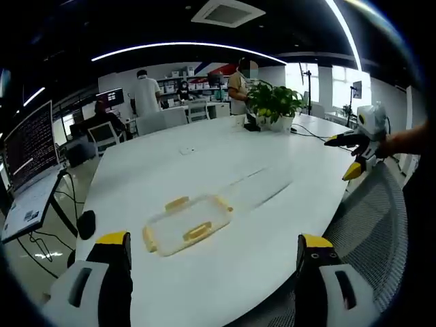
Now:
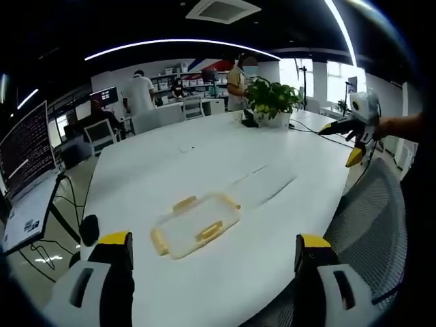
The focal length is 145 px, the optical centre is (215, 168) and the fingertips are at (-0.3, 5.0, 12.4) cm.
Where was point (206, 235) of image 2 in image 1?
[194, 235]
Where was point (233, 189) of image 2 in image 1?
[226, 192]
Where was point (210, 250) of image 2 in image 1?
[201, 249]
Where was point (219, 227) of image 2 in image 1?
[207, 228]
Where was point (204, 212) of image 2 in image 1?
[195, 213]
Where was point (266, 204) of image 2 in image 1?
[261, 206]
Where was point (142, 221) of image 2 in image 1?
[137, 219]
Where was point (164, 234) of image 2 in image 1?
[153, 231]
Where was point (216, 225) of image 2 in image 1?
[204, 225]
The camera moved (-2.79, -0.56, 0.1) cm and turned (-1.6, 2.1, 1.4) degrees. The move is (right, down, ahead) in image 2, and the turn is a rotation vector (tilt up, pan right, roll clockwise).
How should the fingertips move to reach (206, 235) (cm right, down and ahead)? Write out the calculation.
In image 1: (194, 235)
Lens distortion: small
With the camera's turn undone = (194, 235) rotated by (1.6, -2.1, -1.4) degrees = (190, 231)
Shift in x = 190 - 206 = -16 px
Pixels from centre = 190 - 215 = -25 px
Depth = (focal length * move right - pixels from centre * move ahead) / shift = (145 * (-2.79) - (-25) * 0.1) / (-16) = (-404.55 - (-2.5)) / (-16) = -402.05 / (-16) = 25.1 cm
Right of the camera: about -1.7 cm
Down from the camera: about 12.6 cm
Offset = (right, down, depth) - fingertips = (-1.7, 12.6, 25.1) - (-0.3, 5.0, 12.4) = (-1.4, 7.6, 12.7) cm
Between the fingers? no
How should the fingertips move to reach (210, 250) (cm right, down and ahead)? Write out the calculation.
In image 1: (201, 249)
Lens distortion: too large to triangulate
Depth: about 23.9 cm
Right of the camera: about -0.9 cm
Down from the camera: about 15.3 cm
Offset = (right, down, depth) - fingertips = (-0.9, 15.3, 23.9) - (-0.3, 5.0, 12.4) = (-0.6, 10.3, 11.5) cm
Between the fingers? no
